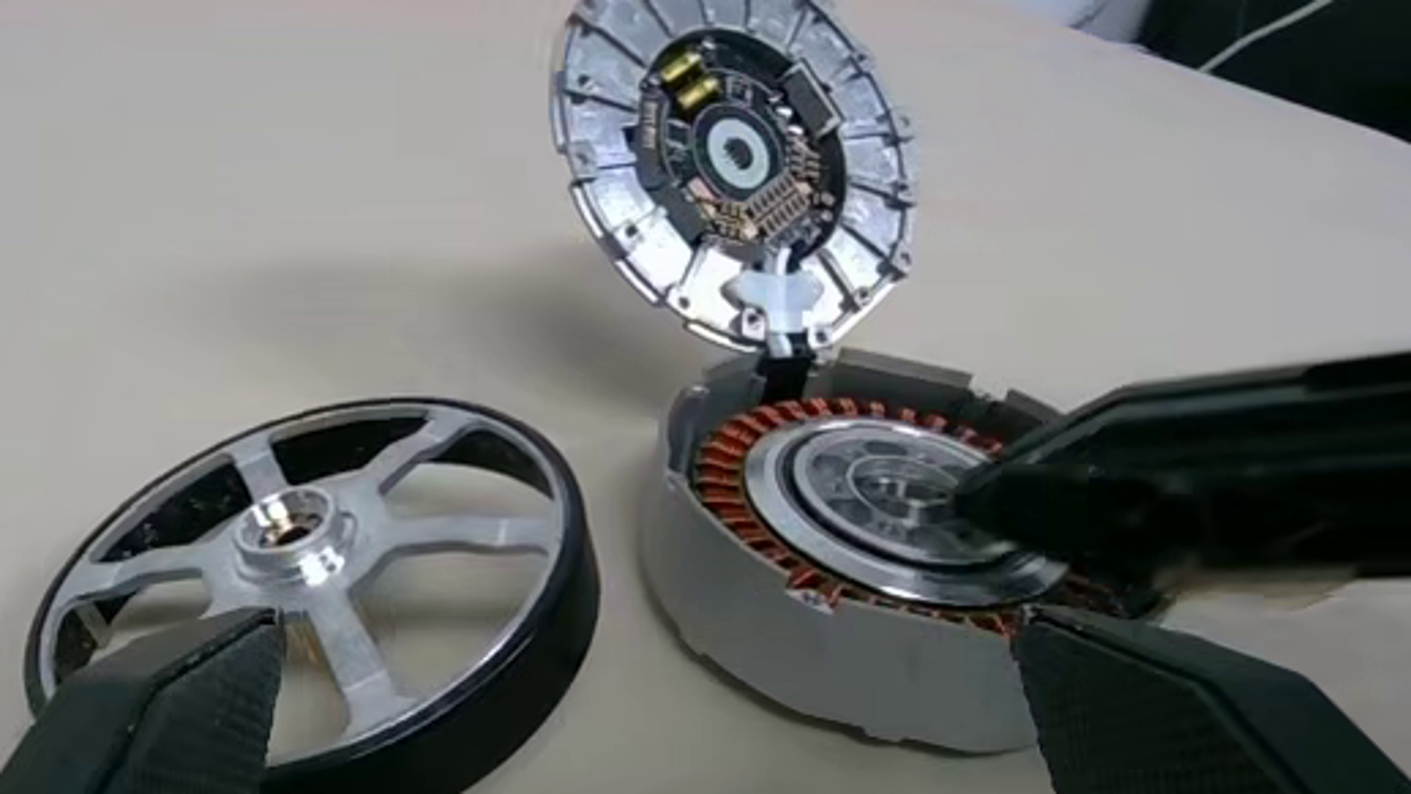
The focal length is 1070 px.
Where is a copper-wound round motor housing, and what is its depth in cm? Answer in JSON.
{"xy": [871, 626], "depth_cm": 15.7}
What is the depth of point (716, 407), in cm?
20.8
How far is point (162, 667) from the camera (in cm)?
8.0
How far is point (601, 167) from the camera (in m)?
0.20
